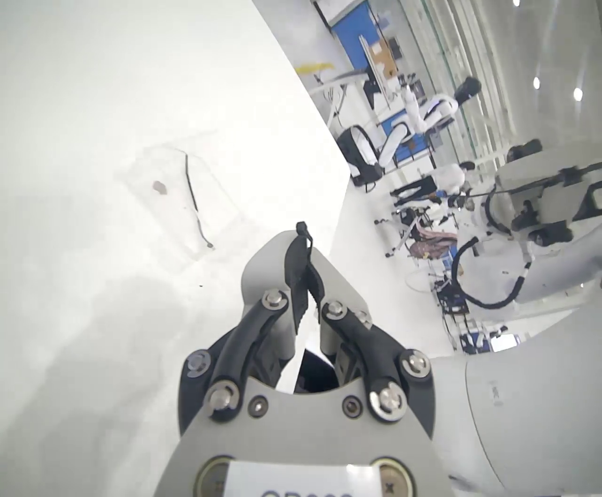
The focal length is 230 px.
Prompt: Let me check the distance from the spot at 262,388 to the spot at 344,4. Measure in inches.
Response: 235.2

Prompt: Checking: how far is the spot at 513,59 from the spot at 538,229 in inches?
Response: 235.3

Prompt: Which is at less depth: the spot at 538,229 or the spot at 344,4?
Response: spot at 538,229

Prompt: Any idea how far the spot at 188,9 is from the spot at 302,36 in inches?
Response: 148.9

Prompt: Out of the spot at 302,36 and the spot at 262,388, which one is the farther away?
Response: spot at 302,36

